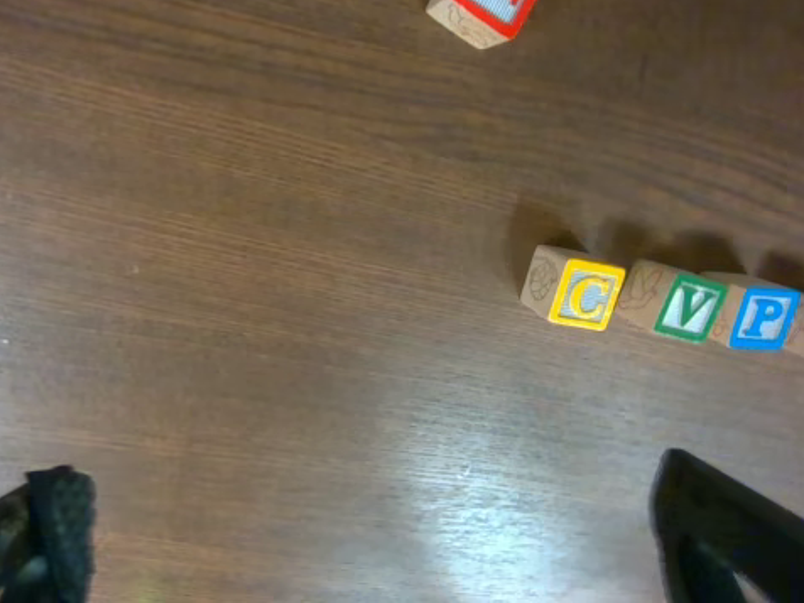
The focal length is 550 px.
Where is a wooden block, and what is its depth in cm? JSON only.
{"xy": [671, 299], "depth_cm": 24.9}
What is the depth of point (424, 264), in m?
0.260
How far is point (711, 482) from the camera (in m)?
0.079
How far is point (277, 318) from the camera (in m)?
0.258
